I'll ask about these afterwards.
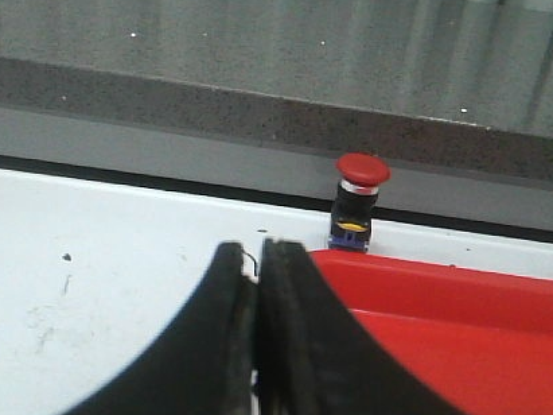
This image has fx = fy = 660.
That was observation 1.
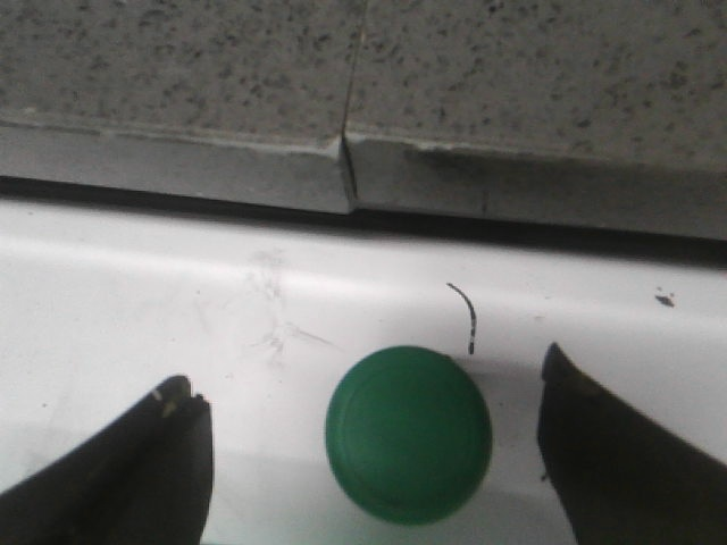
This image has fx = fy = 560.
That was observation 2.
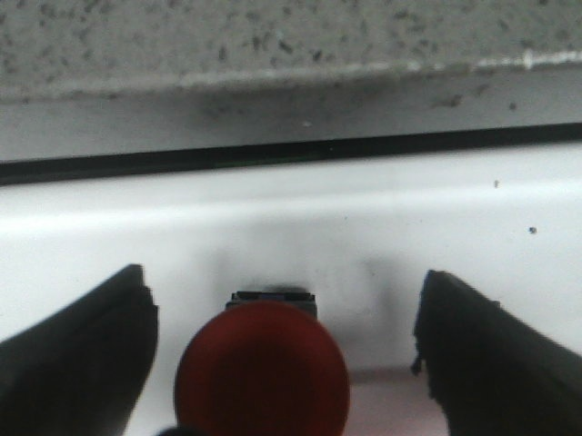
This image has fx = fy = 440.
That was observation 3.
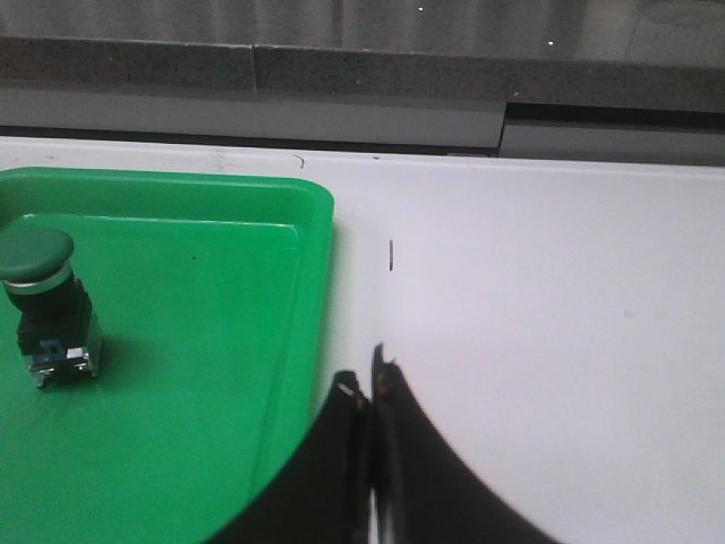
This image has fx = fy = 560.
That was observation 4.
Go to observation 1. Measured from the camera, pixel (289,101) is 50.9 cm away.
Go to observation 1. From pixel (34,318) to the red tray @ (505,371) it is 27.9 cm.
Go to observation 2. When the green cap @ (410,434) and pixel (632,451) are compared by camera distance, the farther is the green cap @ (410,434).
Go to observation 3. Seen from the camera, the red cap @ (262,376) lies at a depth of 9.8 cm.
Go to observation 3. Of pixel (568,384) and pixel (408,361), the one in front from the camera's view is pixel (568,384).
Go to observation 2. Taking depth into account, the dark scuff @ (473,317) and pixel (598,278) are 5.1 cm apart.
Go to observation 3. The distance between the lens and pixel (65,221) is 17.7 cm.
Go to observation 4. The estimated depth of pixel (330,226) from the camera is 37.7 cm.
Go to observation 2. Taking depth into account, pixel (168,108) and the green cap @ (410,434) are 9.9 cm apart.
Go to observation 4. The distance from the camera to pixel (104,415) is 27.5 cm.
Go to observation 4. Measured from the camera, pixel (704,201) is 47.6 cm away.
